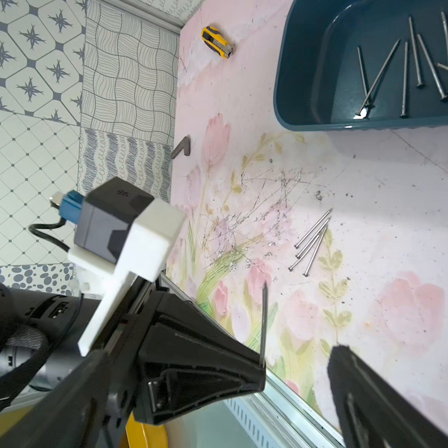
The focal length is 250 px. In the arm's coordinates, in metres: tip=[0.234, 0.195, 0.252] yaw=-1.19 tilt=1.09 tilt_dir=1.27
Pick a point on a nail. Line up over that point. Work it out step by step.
Nail: at (420, 39)
Where the gripper would land: (442, 301)
Error right in the picture ≈ 0.009 m (measured parallel to the ground, though from here the point appears left of the landing spot)
Error up in the picture ≈ 0.233 m
Picture right, in the arm's axes = (cos(yaw), sin(yaw)) = (cos(-1.19), sin(-1.19)) = (0.372, -0.928)
Picture up, in the arm's axes = (-sin(yaw), cos(yaw)) = (0.928, 0.372)
Move = error right * picture right + error up * picture up = 0.009 * (0.372, -0.928) + 0.233 * (0.928, 0.372) = (0.220, 0.078) m
Target = tip + move = (0.234, 0.195) + (0.220, 0.078) = (0.454, 0.273) m
Length of the move = sqrt(0.220^2 + 0.078^2) = 0.233 m
Lined up to begin with (within 0.02 m)? 0.233 >= 0.02, so no
